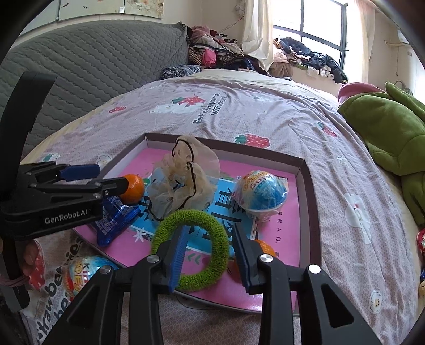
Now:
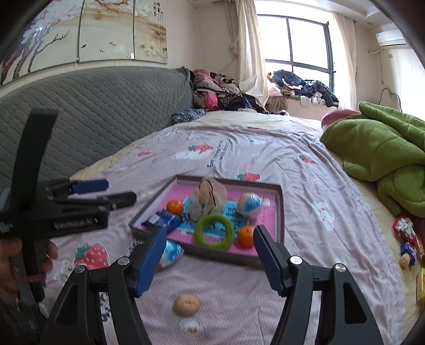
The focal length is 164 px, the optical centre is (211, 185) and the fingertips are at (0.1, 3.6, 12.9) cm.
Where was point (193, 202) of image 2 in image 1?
[157, 180]
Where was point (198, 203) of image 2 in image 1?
[167, 182]
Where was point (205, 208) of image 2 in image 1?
[178, 191]
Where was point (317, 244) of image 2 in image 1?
[354, 268]
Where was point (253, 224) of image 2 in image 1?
[262, 232]
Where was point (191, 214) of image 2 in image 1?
[153, 203]
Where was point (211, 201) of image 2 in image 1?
[189, 180]
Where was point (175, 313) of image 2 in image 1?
out of view
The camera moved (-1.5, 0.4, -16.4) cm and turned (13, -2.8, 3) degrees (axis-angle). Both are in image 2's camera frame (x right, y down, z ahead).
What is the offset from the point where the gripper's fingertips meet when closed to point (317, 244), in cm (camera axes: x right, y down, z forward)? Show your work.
In image 1: (354, 268)
Lens distortion: too large to triangulate
Estimated depth ≈ 25.4 cm
Right of the camera ≈ 20.8 cm
Down from the camera ≈ 11.5 cm
Offset = (right, down, depth) − fingertips = (20.8, 11.5, 25.4) − (0.1, 3.6, 12.9) = (20.7, 7.9, 12.5) cm
Between the fingers? no
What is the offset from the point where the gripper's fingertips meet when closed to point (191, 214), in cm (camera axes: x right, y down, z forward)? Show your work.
In image 1: (153, 203)
Lens distortion: small
Without the rotation = (153, 203) rotated by (-13, 2.8, -3) degrees = (161, 245)
Shift in y = 245 − 214 = 31 px
Pixels from centre = 245 − 185 = 60 px
Depth = (focal length × move down − pixels from centre × move ahead) / shift = (164 × 0.4 − 60 × (-16.4)) / 31 = (65.6 − (-984)) / 31 = 1049.6 / 31 = 33.9 cm
Right of the camera = (x − centre x) × depth / focal length = (191 − 211) × 33.9 / 164 = -4.1 cm
Down from the camera = (y − centre y) × depth / focal length = (214 − 185) × 33.9 / 164 = 6.0 cm
Offset = (right, down, depth) − fingertips = (-4.1, 6.0, 33.9) − (0.1, 3.6, 12.9) = (-4.2, 2.4, 21.0) cm
Between the fingers? no
